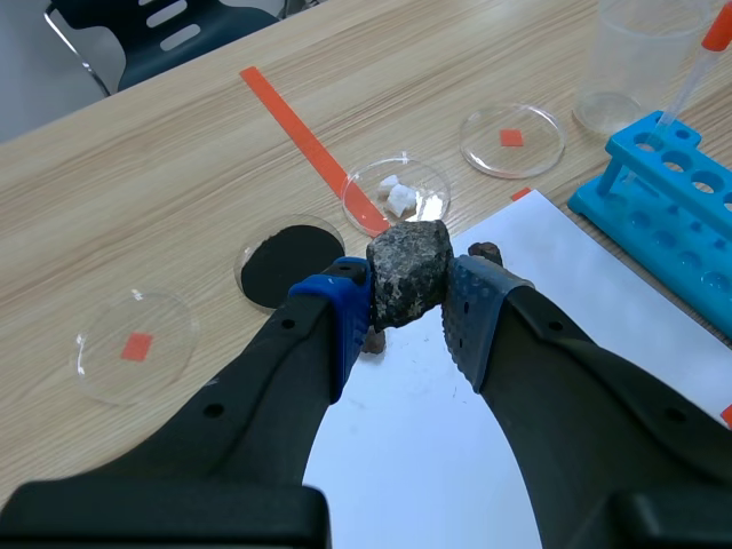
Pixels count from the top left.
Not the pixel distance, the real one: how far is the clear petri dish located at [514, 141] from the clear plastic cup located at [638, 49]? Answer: 10.9 cm
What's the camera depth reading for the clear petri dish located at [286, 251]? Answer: 34.7 cm
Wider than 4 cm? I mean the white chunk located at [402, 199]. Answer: nope
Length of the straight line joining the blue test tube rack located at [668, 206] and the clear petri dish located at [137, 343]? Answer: 39.7 cm
